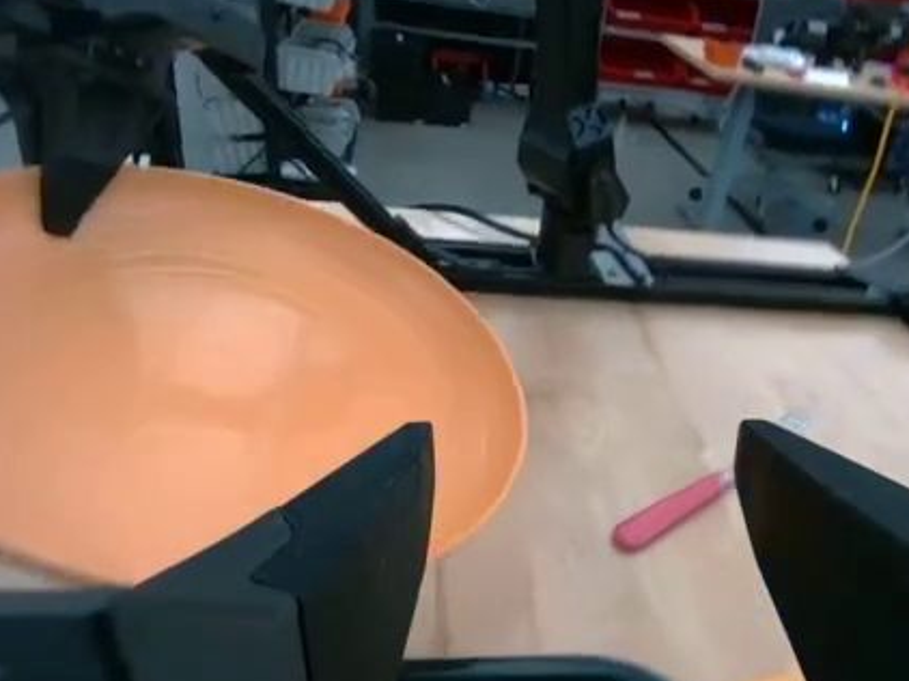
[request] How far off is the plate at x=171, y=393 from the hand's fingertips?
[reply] 25 centimeters.
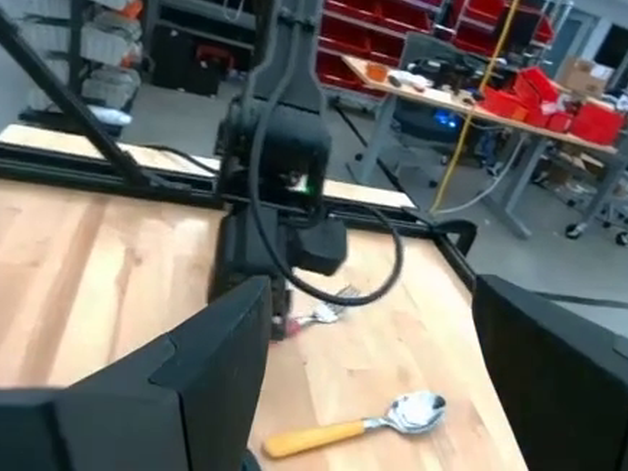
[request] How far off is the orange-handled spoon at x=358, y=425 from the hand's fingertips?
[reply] 36 centimeters.
